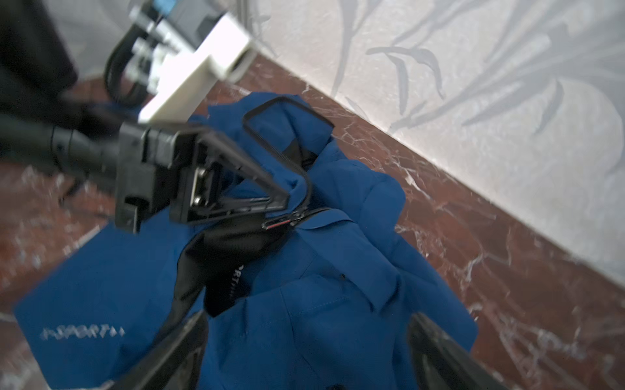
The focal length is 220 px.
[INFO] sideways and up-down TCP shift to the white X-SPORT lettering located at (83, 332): Left 21.4 centimeters; down 12.0 centimeters.
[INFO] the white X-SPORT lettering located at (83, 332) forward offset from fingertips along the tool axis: 7.6 centimeters.
